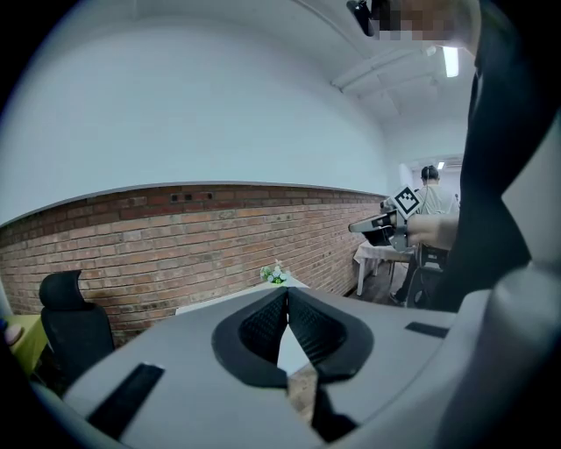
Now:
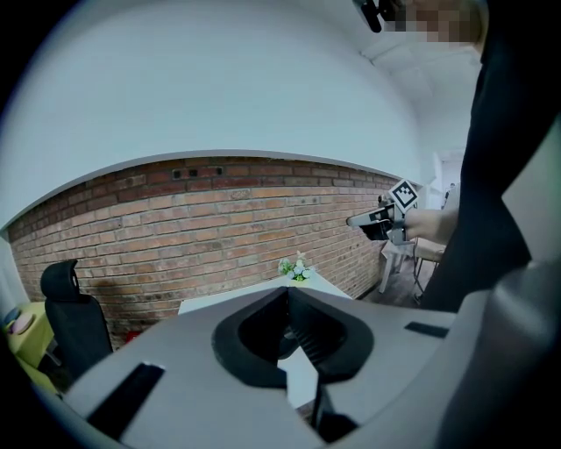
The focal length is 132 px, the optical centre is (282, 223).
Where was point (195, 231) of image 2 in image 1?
[190, 246]
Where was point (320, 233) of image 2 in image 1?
[295, 244]
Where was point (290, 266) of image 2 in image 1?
[270, 272]
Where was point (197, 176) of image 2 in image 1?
[191, 200]
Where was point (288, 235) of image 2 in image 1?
[268, 247]
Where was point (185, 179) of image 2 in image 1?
[181, 202]
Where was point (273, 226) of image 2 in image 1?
[254, 240]
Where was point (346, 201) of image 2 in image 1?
[316, 216]
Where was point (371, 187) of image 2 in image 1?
[338, 202]
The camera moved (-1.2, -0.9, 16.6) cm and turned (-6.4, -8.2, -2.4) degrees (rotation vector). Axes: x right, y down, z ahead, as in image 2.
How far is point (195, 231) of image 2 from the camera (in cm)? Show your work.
In image 1: (190, 246)
Lens distortion: too large to triangulate
Estimated depth ≈ 56.4 cm
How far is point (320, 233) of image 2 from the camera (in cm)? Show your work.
In image 1: (295, 244)
Lens distortion: small
With the camera's turn undone = (295, 244) rotated by (6.4, 8.2, 2.4) degrees = (314, 230)
Parallax in x = 314 - 320 = -6 px, too small to triangulate
Estimated depth ≈ 88.3 cm
